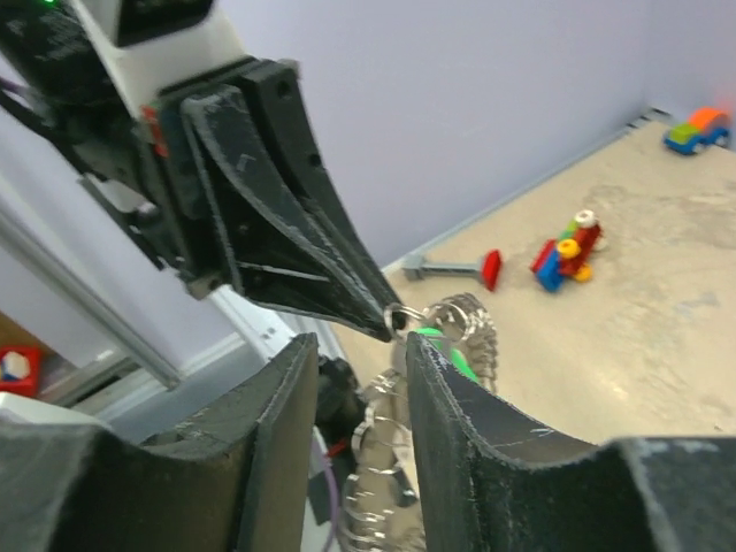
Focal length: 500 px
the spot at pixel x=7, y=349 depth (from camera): 1109 mm
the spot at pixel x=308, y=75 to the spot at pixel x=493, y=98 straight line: 324 mm
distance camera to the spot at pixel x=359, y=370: 773 mm
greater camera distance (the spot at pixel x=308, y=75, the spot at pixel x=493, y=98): The spot at pixel x=493, y=98
